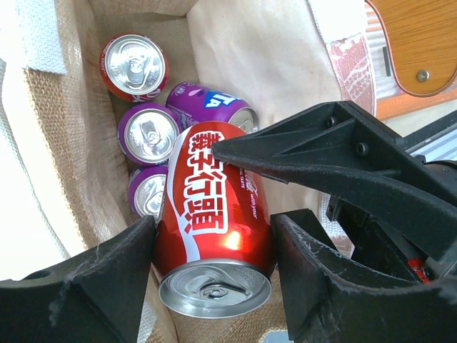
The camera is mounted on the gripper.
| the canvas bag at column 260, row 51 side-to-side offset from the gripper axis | Right: 4cm. |
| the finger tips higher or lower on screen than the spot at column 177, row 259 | Higher. |
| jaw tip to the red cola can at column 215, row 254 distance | 4cm. |
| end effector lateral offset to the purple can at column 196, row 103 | Left: 3cm. |
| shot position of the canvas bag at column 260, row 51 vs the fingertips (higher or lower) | Higher. |
